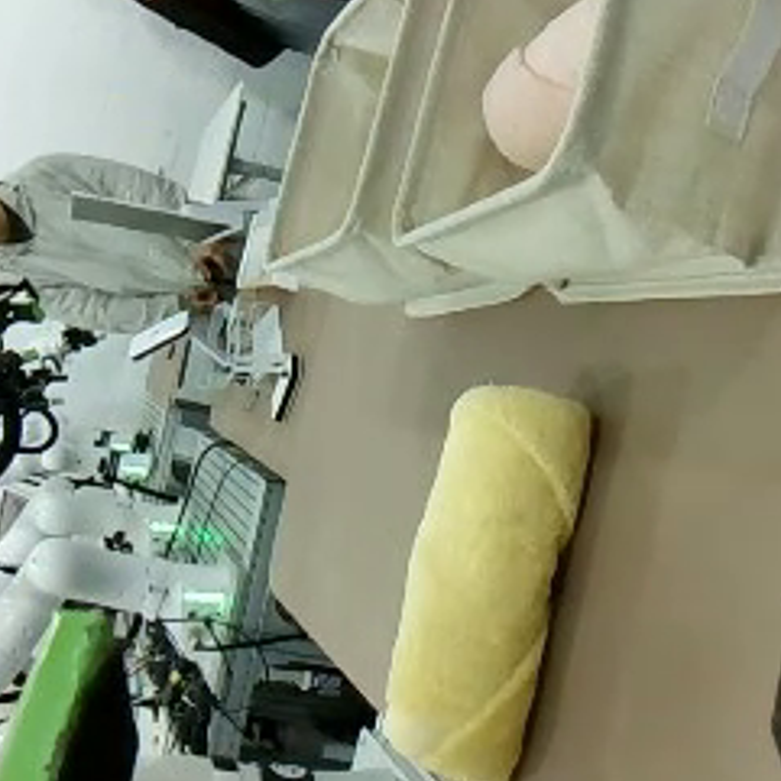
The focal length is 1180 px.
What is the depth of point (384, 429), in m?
1.006
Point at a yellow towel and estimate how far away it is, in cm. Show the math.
Position in the image: (510, 484)
Opposite edges: (438, 772), (528, 390)
Size in the image = √((528 - 438)² + (772 - 390)²) = 392 px
Physical size ≈ 21.1 cm
Depth = focal length × physical size / size in the image = 1180 × 21.1 / 392 = 63.5 cm
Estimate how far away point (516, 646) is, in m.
0.610
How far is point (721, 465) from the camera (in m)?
0.524
